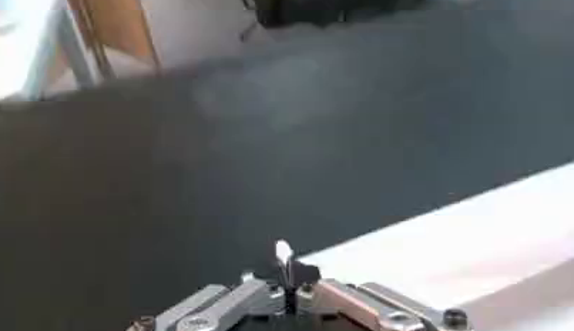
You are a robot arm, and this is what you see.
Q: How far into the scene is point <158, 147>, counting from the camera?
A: 442 millimeters
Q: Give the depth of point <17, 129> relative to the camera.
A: 497 millimeters
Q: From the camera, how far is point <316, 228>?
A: 347 millimeters
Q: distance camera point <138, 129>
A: 470 millimeters
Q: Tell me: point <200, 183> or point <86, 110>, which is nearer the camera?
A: Point <200, 183>
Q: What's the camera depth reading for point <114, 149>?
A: 450 millimeters
